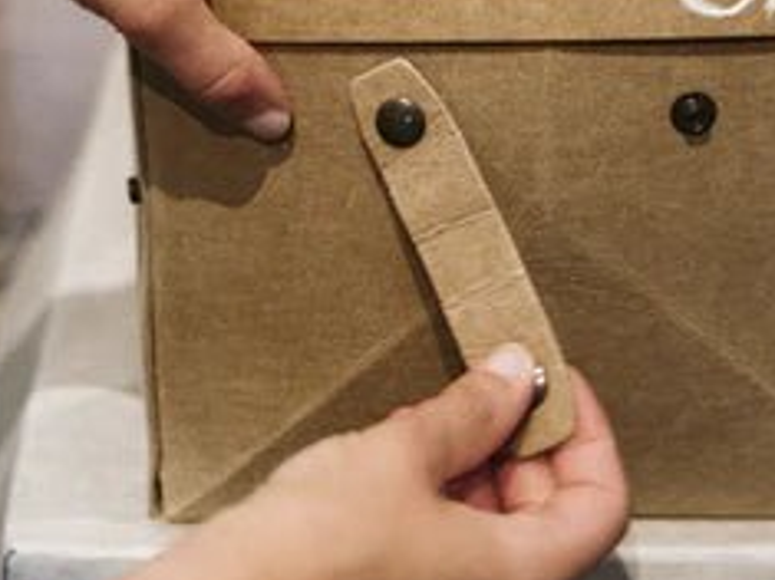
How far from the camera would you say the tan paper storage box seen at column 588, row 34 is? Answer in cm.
The tan paper storage box seen at column 588, row 34 sits about 116.7 cm away.
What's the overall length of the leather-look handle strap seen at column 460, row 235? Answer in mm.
Probably 128 mm.
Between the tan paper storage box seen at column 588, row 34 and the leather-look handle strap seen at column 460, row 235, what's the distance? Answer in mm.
The distance is about 75 mm.
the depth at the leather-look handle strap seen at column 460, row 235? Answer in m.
About 1.184 m from the camera.
